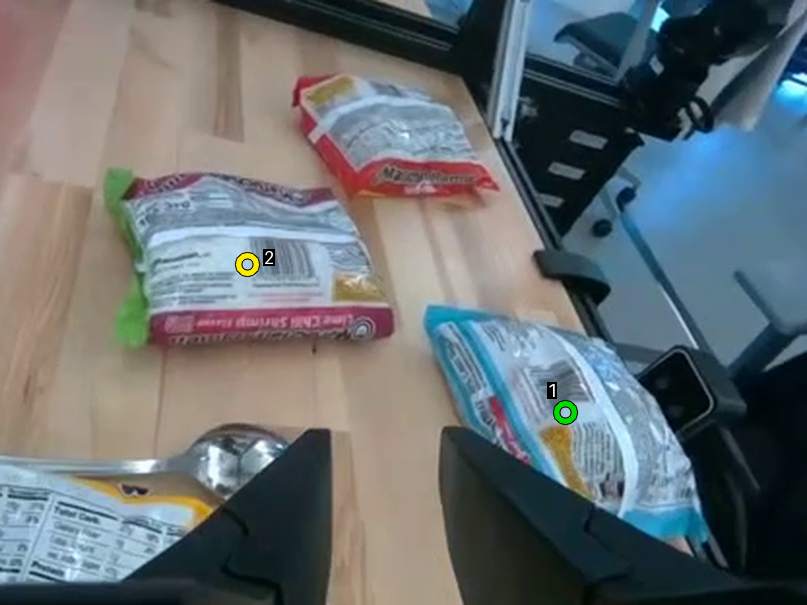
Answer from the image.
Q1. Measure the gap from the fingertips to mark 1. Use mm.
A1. 213 millimeters

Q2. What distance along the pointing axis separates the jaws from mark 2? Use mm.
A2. 193 millimeters

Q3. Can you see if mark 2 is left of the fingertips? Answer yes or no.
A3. Yes

